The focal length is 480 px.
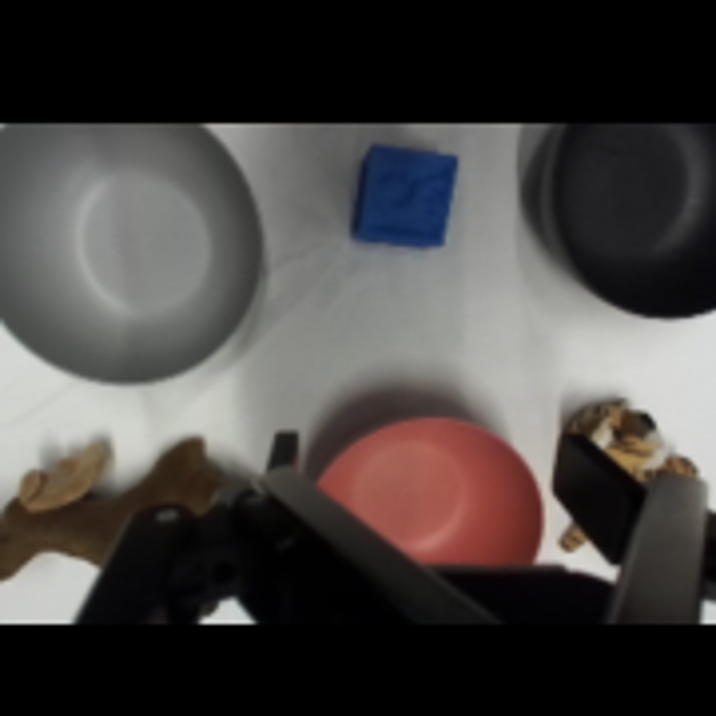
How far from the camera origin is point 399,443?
38.8cm

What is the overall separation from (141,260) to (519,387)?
0.307 meters

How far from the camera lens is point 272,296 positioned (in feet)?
1.185

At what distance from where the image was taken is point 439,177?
31.4 centimetres

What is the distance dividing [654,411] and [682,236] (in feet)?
0.461

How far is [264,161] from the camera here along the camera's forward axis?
1.128 ft

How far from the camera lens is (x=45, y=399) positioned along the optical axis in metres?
0.355

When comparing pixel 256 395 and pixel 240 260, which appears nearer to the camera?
pixel 240 260

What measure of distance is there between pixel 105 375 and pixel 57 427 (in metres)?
0.101

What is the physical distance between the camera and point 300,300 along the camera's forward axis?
1.194 ft

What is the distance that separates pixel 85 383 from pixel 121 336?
0.054m

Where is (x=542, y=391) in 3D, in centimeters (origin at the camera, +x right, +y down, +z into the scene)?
(15.0, 2.8, 40.0)

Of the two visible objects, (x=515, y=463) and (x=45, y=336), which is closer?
(x=45, y=336)

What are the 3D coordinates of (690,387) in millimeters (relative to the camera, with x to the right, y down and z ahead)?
(274, 25, 413)

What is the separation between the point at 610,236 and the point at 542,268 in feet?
0.177

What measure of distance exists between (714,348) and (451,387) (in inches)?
8.57

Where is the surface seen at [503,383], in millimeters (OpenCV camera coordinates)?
(117, 21, 395)

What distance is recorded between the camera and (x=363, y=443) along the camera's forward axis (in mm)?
368

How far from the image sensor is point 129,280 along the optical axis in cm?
34.5

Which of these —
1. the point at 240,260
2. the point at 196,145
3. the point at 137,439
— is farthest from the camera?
the point at 137,439

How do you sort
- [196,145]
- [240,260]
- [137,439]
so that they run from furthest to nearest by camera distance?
[137,439] → [240,260] → [196,145]

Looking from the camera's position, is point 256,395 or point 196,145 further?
point 256,395

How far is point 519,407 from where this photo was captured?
15.76 inches
